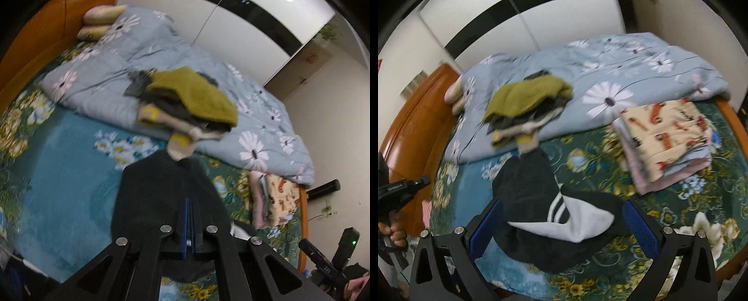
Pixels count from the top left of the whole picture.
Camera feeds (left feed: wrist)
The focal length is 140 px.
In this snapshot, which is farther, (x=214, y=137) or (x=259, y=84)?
(x=259, y=84)

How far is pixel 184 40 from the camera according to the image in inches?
40.54

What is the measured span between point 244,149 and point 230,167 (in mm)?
127

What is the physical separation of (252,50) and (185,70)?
1061 millimetres

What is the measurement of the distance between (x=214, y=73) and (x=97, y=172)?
103.9 cm

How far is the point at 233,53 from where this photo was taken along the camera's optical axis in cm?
104.1

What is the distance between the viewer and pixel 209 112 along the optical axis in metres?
0.482

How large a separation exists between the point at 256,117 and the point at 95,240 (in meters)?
1.111

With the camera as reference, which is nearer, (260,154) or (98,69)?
(98,69)

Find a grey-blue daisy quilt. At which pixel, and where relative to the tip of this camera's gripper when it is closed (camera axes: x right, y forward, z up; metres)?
(130,69), offset (-0.296, 0.451, 0.512)

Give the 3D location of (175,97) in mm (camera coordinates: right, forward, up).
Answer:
(-40, 453, 219)

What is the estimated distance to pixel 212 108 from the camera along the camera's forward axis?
0.485 m

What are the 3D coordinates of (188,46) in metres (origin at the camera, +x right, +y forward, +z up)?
(0.013, 0.991, 1.056)

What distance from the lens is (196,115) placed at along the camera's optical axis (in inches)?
18.64

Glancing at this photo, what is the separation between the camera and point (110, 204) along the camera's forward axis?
378 millimetres

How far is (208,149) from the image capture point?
580 mm

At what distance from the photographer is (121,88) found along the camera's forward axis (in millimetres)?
518

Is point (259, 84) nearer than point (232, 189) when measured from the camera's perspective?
No
